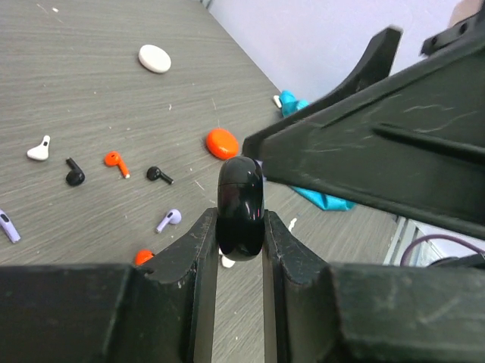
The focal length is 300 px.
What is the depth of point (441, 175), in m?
0.087
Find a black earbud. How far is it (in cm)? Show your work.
Position in the image: (73, 174)
Edges: (65, 178), (79, 167)
Span in pixels = √((79 − 65)² + (178 − 167)²) = 18 px
Actual span ≈ 1.6 cm
Depth = focal length × actual span ÷ span in pixels = 300 × 1.6 ÷ 18 = 26.7 cm
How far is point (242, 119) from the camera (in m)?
0.523
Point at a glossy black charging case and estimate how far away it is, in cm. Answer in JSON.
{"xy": [241, 198], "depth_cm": 12.0}
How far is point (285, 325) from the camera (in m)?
0.066
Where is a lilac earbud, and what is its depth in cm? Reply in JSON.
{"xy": [168, 219], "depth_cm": 30.9}
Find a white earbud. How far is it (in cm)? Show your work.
Position in the image: (38, 148)
Edges: (31, 159), (49, 144)
Span in pixels = √((49 − 31)² + (159 − 144)²) = 23 px
Actual span ≈ 2.1 cm
Depth = focal length × actual span ÷ span in pixels = 300 × 2.1 ÷ 23 = 27.4 cm
